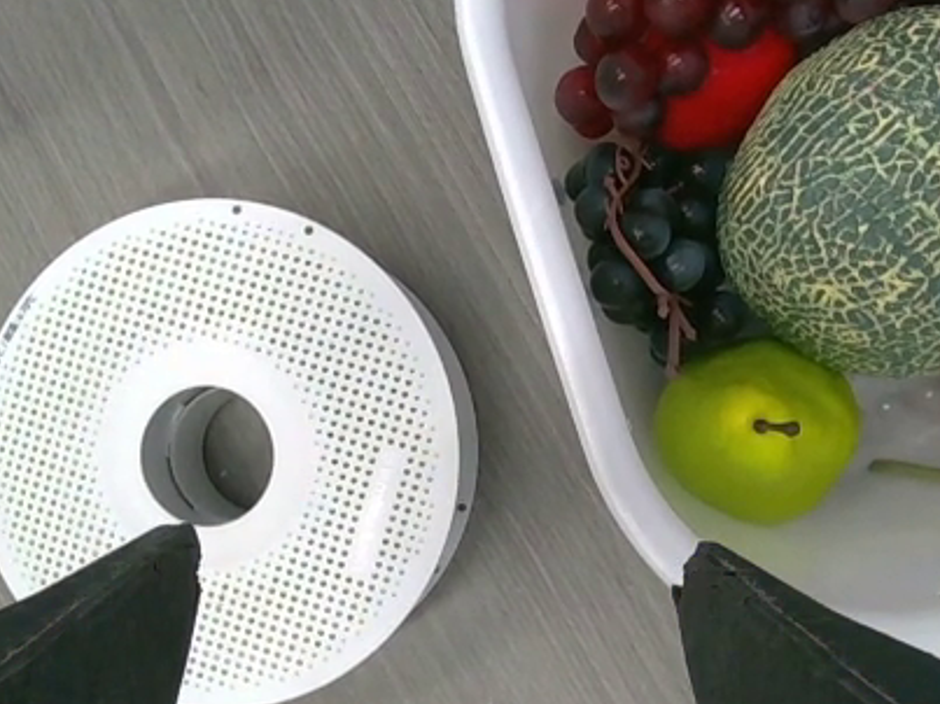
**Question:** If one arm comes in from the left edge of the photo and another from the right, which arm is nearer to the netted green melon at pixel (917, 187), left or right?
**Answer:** right

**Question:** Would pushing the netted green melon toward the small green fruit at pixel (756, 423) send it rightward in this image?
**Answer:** no

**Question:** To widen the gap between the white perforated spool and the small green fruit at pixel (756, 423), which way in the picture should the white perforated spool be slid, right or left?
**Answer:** left

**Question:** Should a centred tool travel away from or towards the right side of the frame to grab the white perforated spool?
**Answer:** away from

